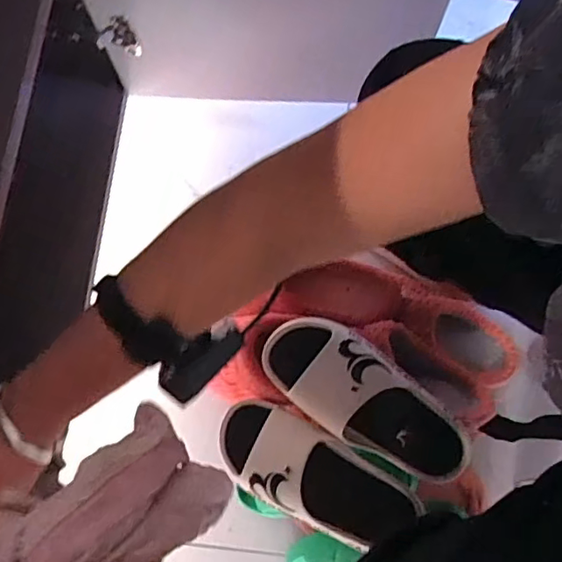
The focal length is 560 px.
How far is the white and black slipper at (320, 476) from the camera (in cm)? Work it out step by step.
Edge pixels: (225, 415), (413, 521)
Actual size parallel to the image plane ≈ 24.9 cm
Size in pixels = √((413 − 225)² + (521 − 415)²) = 216 px
Distance = focal length × actual size ÷ size in pixels = 560 × 24.9 ÷ 216 = 64.6 cm
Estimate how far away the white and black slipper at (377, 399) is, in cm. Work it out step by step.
Edge pixels: (275, 329), (457, 474)
Actual size parallel to the image plane ≈ 26.1 cm
Size in pixels = √((457 − 275)² + (474 − 329)²) = 233 px
Distance = focal length × actual size ÷ size in pixels = 560 × 26.1 ÷ 233 = 62.7 cm
